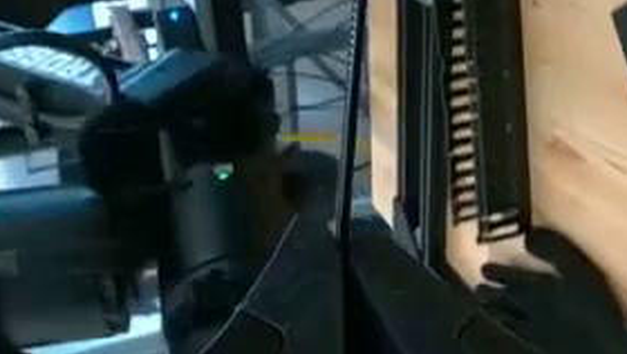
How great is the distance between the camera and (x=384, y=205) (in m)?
0.892

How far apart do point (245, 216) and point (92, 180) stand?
65 mm

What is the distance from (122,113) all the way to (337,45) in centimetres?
216.7

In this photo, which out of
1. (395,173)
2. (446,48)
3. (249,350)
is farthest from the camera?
(395,173)

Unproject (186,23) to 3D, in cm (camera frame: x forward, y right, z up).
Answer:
(95.8, -17.1, 20.7)

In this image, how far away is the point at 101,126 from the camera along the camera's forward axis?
0.284 m

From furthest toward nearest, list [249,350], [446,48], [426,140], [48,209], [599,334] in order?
1. [426,140]
2. [446,48]
3. [599,334]
4. [48,209]
5. [249,350]

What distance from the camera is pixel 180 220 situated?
0.910 feet

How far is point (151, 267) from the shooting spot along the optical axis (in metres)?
0.282

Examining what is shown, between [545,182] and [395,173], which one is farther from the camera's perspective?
[395,173]

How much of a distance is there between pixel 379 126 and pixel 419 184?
0.126 metres

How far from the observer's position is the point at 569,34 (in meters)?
0.496

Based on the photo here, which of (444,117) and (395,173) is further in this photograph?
(395,173)

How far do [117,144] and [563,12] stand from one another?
344mm

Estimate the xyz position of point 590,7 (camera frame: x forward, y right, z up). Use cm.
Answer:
(47.0, 18.0, 11.0)

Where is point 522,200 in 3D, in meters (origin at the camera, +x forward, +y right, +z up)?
(0.592, 0.168, -0.018)

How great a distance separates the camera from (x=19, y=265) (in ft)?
0.886

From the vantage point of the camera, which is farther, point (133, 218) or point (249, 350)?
point (133, 218)

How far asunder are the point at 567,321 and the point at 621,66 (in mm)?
205

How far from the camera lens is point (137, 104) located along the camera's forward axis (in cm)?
28.7

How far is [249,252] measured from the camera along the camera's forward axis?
26.8 cm

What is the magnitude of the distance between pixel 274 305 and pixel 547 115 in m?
0.505

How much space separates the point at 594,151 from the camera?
50.2 cm
